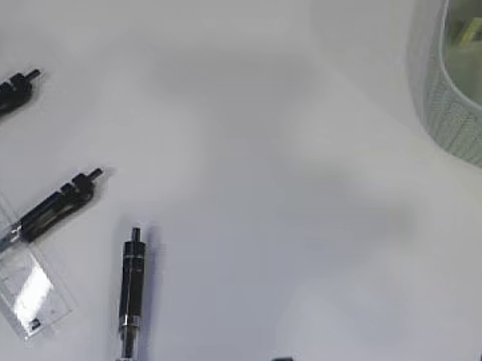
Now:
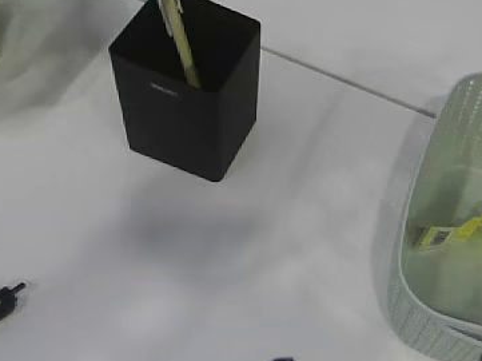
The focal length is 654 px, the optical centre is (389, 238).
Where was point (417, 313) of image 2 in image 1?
[456, 107]
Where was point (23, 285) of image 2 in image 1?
[37, 72]
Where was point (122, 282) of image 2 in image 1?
[140, 72]
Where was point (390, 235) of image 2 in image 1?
[427, 31]
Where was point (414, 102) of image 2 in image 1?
out of view
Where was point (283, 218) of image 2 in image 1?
[310, 8]
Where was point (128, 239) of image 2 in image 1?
[144, 26]
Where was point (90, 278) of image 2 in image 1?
[106, 67]
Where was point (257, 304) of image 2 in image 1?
[284, 100]
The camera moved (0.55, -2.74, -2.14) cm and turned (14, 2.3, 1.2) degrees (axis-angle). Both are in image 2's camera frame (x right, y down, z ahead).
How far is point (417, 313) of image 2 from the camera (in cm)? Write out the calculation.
In image 1: (456, 107)
Lens distortion: small
Without the rotation = (456, 107) rotated by (-14, -2.3, -1.2) degrees = (427, 268)
Parallax in y = 268 − 313 = -45 px
Pixels from centre = 268 − 238 = 30 px
Depth = (focal length × move down − pixels from centre × move ahead) ÷ parallax = (654 × (-2.74) − 30 × (-2.14)) ÷ (-45) = (-1791.96 − (-64.2)) ÷ (-45) = -1727.76 ÷ (-45) = 38.4 cm
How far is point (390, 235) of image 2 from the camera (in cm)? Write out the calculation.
In image 1: (427, 31)
Lens distortion: small
Without the rotation = (427, 31) rotated by (-14, -2.3, -1.2) degrees = (397, 197)
Parallax in y = 197 − 235 = -38 px
Pixels from centre = 197 − 238 = -41 px
Depth = (focal length × move down − pixels from centre × move ahead) ÷ parallax = (654 × (-2.74) − (-41) × (-2.14)) ÷ (-38) = (-1791.96 − 87.74) ÷ (-38) = -1879.7 ÷ (-38) = 49.5 cm
